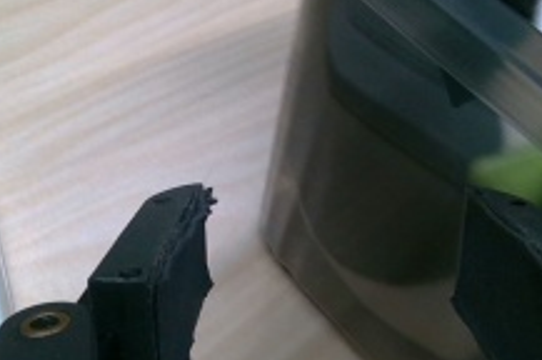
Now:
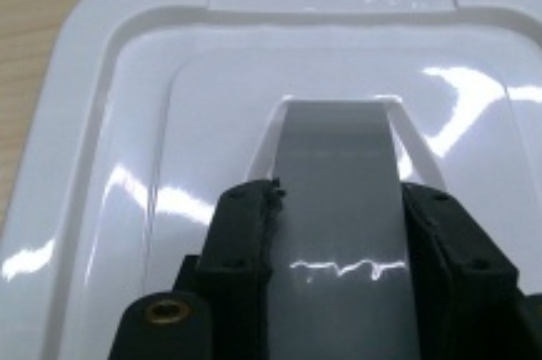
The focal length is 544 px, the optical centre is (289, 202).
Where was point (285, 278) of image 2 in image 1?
out of view
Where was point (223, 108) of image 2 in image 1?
out of view
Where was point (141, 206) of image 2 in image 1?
out of view
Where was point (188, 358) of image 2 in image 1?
on the gripper
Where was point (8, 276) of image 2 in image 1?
out of view
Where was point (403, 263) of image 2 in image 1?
out of view
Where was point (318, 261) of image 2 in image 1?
out of view
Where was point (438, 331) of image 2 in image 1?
on the gripper
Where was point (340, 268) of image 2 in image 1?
out of view
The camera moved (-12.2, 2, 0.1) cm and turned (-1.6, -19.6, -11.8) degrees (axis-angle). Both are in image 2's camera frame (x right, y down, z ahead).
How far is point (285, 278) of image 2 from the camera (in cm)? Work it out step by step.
In image 1: out of view, so can't triangulate
Depth ≈ 8.6 cm
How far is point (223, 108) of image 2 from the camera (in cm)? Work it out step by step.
In image 1: out of view, so can't triangulate
Depth ≈ 16.7 cm
